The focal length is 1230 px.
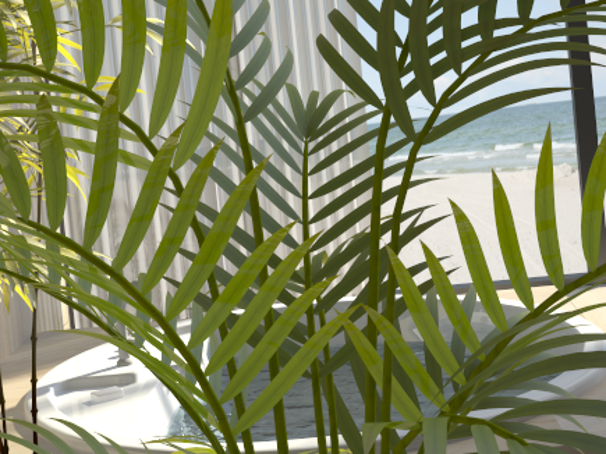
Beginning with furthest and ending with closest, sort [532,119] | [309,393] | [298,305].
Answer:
[532,119] → [309,393] → [298,305]

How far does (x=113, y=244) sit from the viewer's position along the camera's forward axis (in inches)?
187

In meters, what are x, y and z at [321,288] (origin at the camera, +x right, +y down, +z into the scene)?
(0.01, 0.05, 0.99)

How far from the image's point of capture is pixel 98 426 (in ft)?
10.3

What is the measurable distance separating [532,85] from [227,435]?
46.6 feet

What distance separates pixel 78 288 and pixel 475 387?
375 mm

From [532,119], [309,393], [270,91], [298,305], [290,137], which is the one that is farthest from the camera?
[532,119]

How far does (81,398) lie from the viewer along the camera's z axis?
343 cm

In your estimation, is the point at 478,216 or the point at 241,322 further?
the point at 478,216

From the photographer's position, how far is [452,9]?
1133 mm

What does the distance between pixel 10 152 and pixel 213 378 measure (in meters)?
0.45

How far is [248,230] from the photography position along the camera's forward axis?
4.76m

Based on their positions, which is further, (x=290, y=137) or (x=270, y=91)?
(x=290, y=137)

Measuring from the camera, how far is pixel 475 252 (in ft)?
3.40

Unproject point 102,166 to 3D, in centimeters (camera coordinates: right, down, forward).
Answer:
(-14, -4, 88)

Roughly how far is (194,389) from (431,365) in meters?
0.36

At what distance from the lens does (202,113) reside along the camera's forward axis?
3.35 ft

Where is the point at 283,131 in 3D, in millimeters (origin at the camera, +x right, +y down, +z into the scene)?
(-22, -107, 1381)

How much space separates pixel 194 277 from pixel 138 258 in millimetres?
3798

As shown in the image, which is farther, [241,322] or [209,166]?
[241,322]

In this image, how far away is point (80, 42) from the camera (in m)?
4.63

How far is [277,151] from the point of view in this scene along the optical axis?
135 centimetres

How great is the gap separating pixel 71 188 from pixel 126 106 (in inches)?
150
